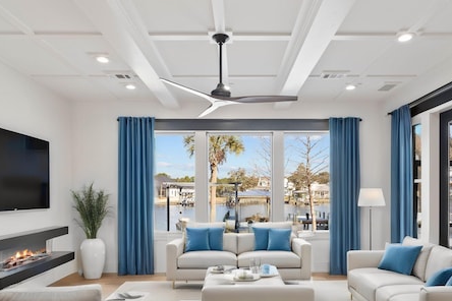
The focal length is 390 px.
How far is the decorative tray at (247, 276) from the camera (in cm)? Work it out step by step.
Edges: (232, 276), (260, 276)
Physical span: about 29.4 cm
Span in pixels = 260 - 232 = 28 px
Distance = focal length * physical span / span in pixels = 390 * 29.4 / 28 = 409.5 cm
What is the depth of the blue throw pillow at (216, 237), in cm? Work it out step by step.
Edges: (216, 227), (215, 250)
Physical span: about 35.5 cm
Span in pixels = sqrt((216 - 215)^2 + (250 - 227)^2) = 23 px
Distance = focal length * physical span / span in pixels = 390 * 35.5 / 23 = 602.0 cm
